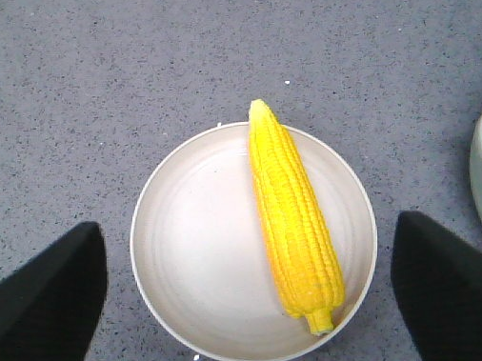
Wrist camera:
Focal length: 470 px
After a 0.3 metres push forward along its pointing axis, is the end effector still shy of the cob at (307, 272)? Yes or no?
no

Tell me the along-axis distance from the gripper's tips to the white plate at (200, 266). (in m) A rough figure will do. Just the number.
0.22

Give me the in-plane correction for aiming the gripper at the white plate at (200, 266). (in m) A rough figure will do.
left: 0.03 / down: 0.17

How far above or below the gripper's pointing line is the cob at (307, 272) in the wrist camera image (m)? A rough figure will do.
down: 0.15

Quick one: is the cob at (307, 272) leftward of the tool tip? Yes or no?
no

